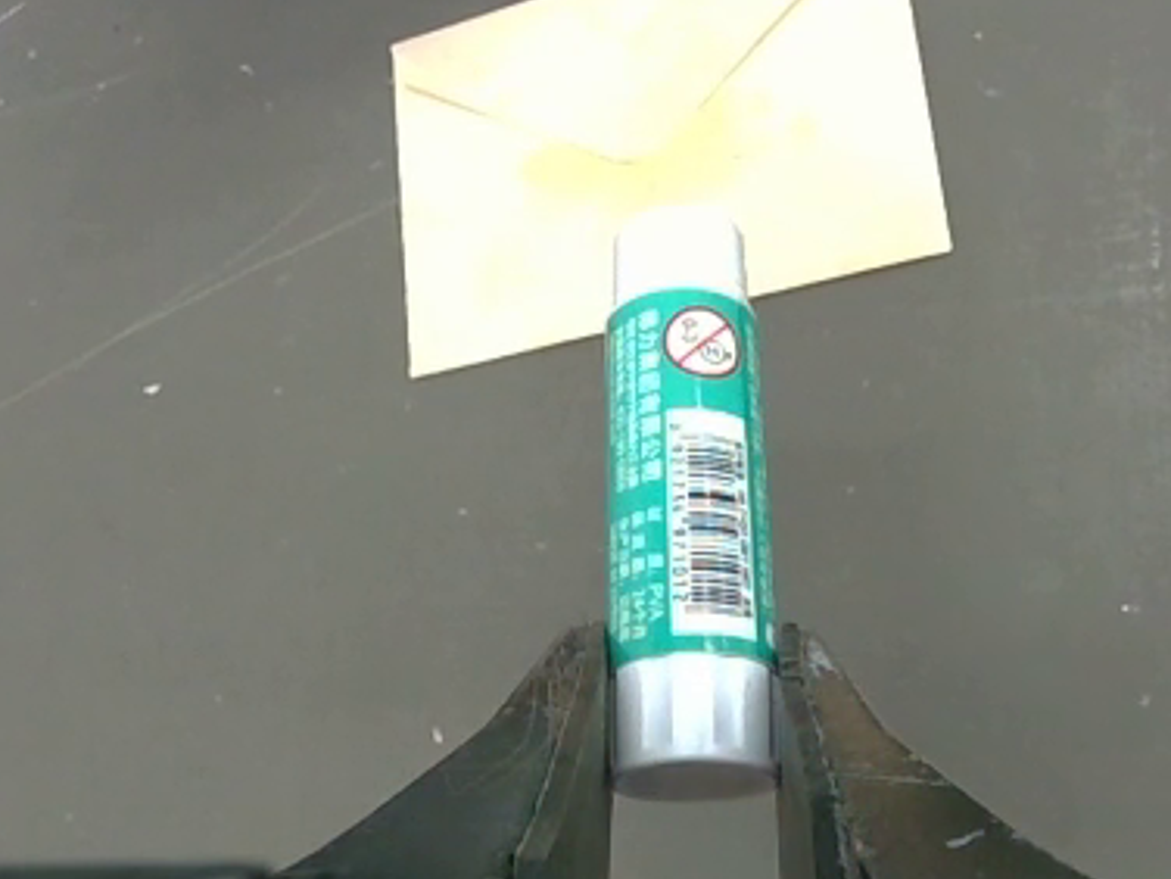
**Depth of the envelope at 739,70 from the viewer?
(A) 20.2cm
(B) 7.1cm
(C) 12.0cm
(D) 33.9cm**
D

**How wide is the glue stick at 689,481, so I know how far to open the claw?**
1.8cm

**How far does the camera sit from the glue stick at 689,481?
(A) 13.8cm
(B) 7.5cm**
A

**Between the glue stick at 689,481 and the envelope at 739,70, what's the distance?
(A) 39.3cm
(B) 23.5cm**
B

